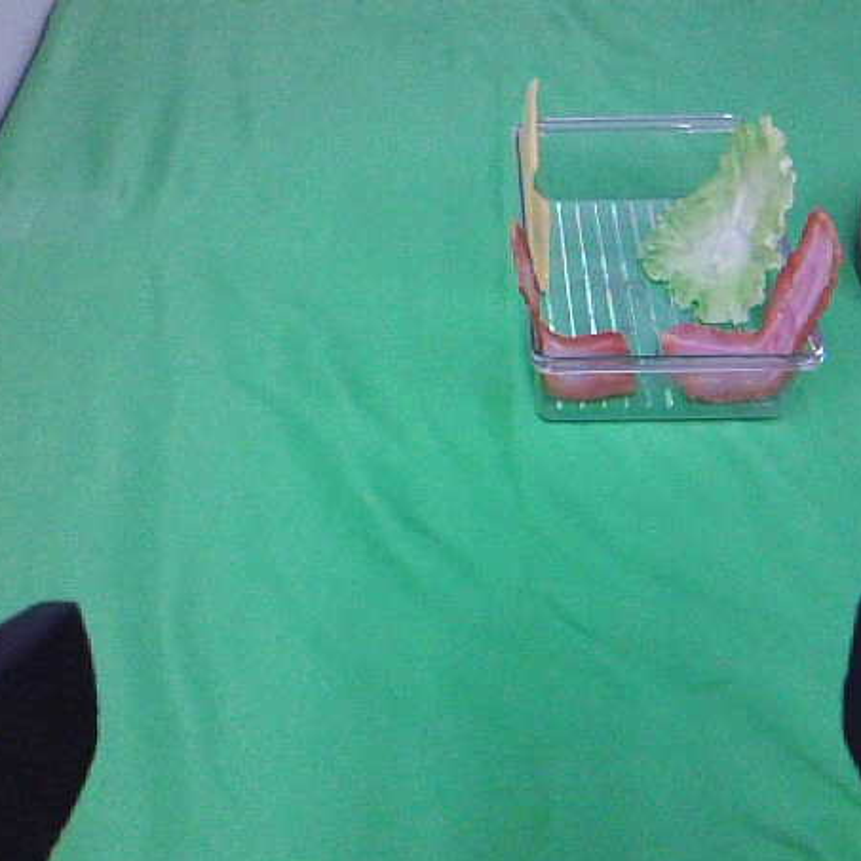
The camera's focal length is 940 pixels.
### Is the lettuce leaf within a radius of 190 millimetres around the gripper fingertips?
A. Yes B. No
B

